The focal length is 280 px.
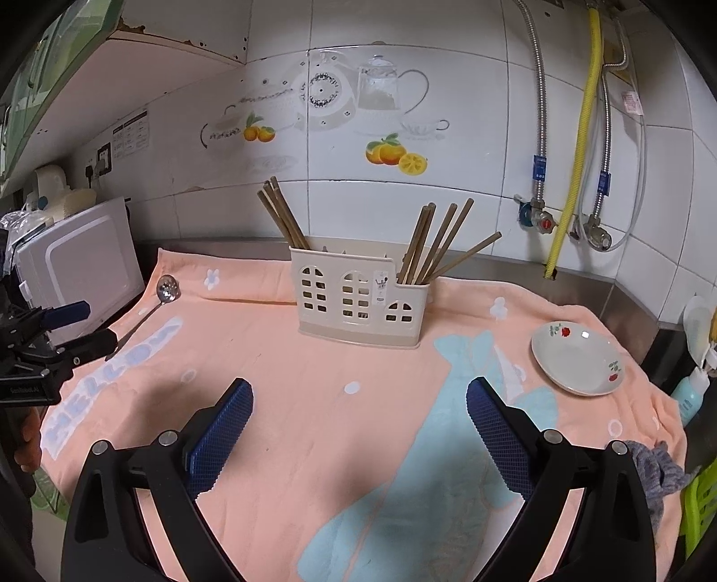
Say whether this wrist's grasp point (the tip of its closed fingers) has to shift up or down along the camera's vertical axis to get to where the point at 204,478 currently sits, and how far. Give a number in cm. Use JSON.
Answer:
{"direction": "down", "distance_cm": 1.7}

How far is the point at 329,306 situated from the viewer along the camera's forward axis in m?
0.392

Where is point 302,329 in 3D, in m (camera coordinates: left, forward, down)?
(0.089, 0.433, 0.041)

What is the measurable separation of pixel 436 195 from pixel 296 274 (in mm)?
255

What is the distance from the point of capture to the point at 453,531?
0.570ft

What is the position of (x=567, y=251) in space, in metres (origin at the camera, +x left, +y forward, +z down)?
(-0.395, 0.403, -0.099)

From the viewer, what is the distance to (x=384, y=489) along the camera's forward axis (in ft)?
0.719

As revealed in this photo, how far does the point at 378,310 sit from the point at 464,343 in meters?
0.156

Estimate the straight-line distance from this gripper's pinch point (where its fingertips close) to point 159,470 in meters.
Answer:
0.097

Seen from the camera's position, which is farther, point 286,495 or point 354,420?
point 354,420

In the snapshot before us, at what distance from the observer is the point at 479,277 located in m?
0.440

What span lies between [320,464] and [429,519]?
0.121m

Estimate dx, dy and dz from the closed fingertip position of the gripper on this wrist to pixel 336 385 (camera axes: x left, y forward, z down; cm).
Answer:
(2.9, 21.1, 6.7)

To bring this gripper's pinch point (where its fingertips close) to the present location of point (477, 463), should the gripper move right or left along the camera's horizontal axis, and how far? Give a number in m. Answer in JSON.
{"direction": "right", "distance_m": 0.125}

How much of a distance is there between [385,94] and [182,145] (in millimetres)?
414

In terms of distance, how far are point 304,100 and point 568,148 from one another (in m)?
0.453

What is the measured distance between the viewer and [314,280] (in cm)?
37.5

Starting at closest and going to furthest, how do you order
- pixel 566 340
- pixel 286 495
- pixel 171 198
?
1. pixel 286 495
2. pixel 566 340
3. pixel 171 198

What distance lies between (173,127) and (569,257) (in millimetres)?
842

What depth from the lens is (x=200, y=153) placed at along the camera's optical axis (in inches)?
16.64

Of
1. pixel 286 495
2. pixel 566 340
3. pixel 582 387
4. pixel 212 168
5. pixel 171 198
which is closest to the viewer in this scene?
pixel 286 495

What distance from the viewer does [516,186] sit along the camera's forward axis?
37.4 cm

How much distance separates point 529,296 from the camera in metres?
0.421

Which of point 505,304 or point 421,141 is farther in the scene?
point 505,304

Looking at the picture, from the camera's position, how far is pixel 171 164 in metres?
0.439

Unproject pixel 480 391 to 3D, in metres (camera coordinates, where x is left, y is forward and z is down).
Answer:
(-0.050, 0.100, 0.035)
